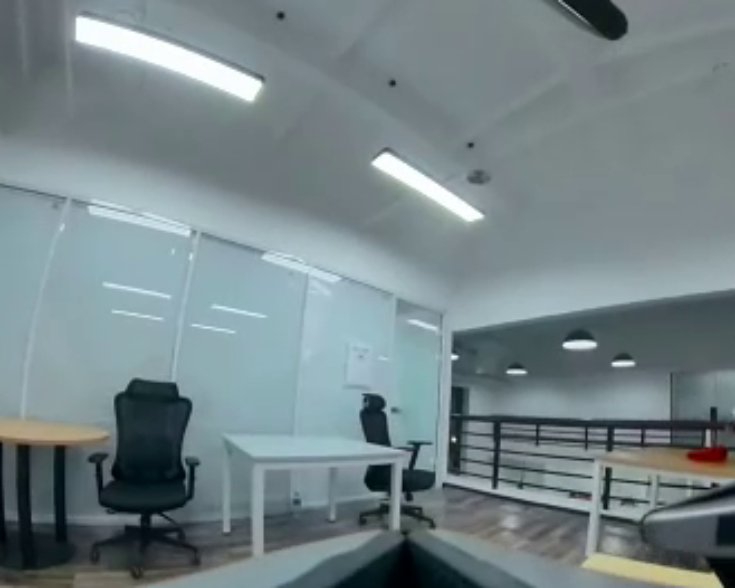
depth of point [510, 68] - 2.4 metres
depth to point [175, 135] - 2.8 metres
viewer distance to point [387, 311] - 3.7 metres
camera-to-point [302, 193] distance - 3.5 metres
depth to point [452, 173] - 3.4 metres
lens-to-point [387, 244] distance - 4.0 metres
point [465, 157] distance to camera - 3.3 metres
